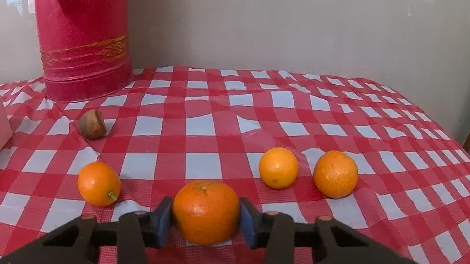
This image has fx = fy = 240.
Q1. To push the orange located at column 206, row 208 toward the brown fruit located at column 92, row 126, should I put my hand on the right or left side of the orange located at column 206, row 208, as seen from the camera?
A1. Right

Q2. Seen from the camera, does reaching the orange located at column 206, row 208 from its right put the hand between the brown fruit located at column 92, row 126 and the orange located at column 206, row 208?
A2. No

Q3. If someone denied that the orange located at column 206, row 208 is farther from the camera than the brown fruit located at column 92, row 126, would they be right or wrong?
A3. Right

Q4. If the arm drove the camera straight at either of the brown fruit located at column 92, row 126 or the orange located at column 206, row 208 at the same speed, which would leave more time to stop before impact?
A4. The brown fruit

